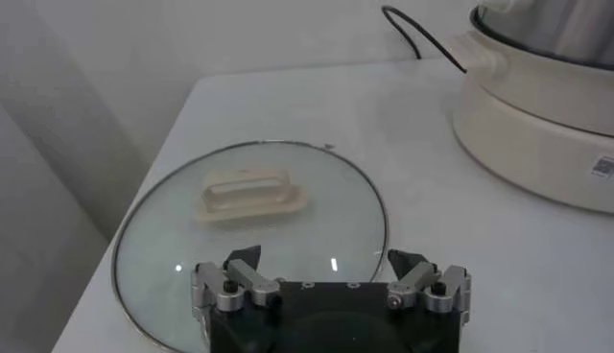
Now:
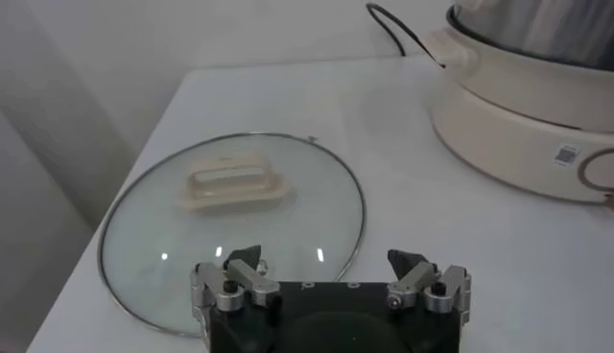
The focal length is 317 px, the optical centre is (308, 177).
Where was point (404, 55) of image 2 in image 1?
[419, 58]
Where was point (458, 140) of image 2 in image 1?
[482, 148]
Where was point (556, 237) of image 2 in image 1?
[594, 253]
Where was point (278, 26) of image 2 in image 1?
[292, 31]
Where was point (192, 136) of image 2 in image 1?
[206, 144]
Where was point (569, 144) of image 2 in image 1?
[608, 154]
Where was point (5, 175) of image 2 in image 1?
[22, 183]
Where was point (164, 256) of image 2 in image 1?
[178, 268]
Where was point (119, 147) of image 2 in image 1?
[133, 153]
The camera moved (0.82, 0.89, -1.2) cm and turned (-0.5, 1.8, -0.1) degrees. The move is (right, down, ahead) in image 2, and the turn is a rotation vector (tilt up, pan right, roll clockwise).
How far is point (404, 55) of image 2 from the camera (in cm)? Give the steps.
Match in image 1: (419, 58)
Lens distortion: small
Without the rotation = (419, 58) rotated by (0.5, -1.8, 0.1) degrees = (408, 56)
Parallax in x = 408 − 404 = 4 px, too small to triangulate
Depth ≈ 66.4 cm
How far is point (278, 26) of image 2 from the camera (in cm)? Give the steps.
Match in image 1: (292, 31)
Lens distortion: small
Without the rotation = (292, 31) rotated by (0.5, -1.8, 0.1) degrees = (282, 27)
Parallax in x = 282 − 278 = 4 px, too small to triangulate
Depth ≈ 60.6 cm
